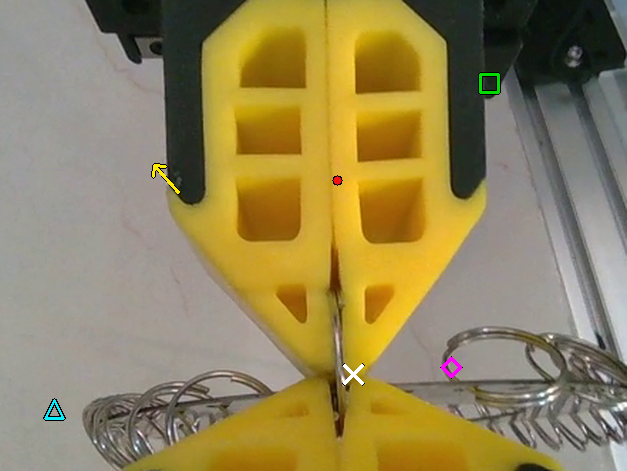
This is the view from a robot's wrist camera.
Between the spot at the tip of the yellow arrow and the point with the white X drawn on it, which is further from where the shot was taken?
spot at the tip of the yellow arrow
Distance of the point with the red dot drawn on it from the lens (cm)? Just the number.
8.6
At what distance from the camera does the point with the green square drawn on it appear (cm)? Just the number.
14.3
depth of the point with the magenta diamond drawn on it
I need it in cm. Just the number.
30.0
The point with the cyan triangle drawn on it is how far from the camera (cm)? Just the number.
33.1
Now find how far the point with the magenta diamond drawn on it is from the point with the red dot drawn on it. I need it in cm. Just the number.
23.8
